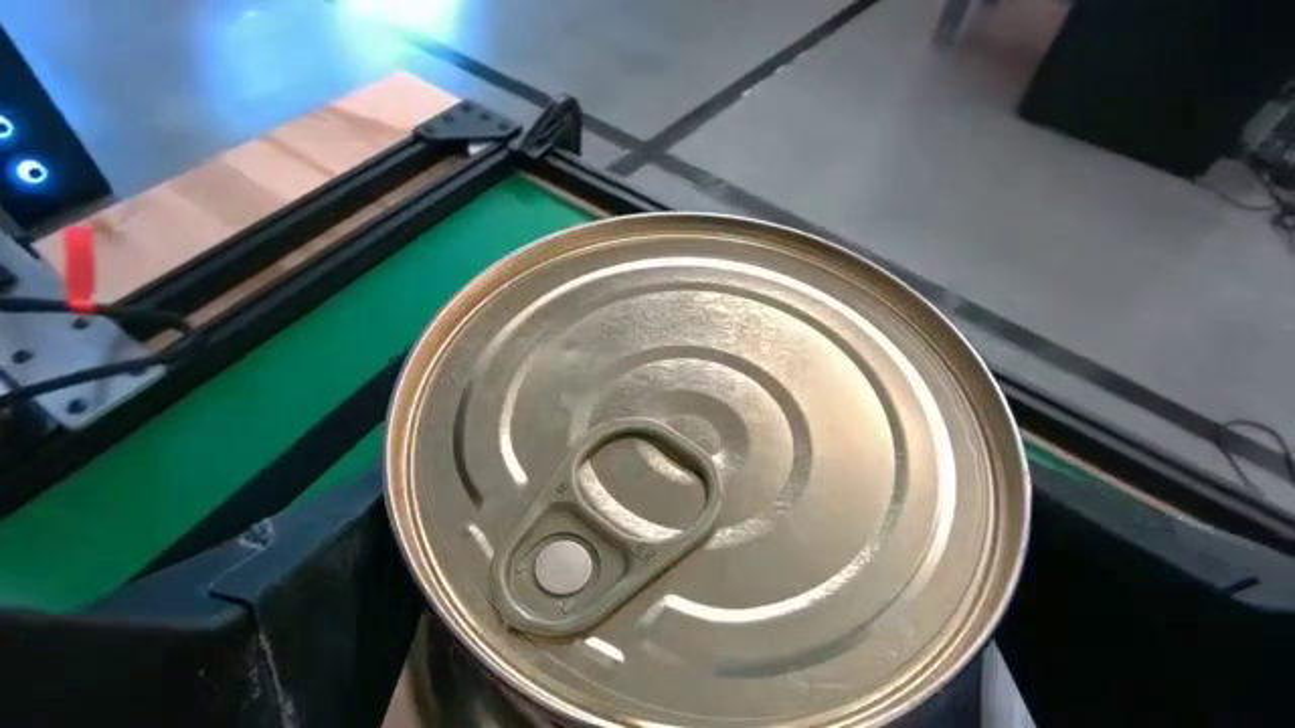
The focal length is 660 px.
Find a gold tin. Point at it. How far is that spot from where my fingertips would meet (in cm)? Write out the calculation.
Where the fingertips would meet: pixel (709, 477), depth ≈ 10.9 cm
Gold tin: pixel (709, 482), depth ≈ 8.7 cm
Ahead = object depth - fingertip depth = 8.7 - 10.9 = -2.2 cm
Right of the fingertips ≈ -0.2 cm
Down from the fingertips ≈ -0.3 cm
Total distance = √(ahead² + right² + down²) = √((-2.2)² + (-0.2)² + (-0.3)²) = 2.2 cm
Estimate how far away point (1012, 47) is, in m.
2.663
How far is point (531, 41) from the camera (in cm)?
245.8
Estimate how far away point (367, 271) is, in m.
0.441
